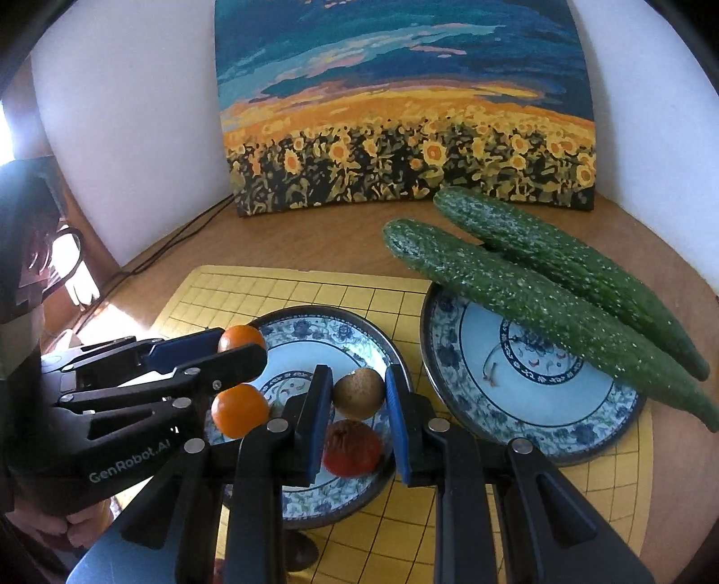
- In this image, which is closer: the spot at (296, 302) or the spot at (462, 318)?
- The spot at (462, 318).
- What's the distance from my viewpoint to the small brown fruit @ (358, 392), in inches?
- 4 in.
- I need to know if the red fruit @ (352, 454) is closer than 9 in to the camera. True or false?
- True.
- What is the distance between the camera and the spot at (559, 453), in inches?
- 4 in.
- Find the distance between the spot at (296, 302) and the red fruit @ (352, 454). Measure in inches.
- 6 in.
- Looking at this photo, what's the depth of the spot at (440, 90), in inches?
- 9 in.
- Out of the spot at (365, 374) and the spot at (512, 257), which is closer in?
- The spot at (365, 374).
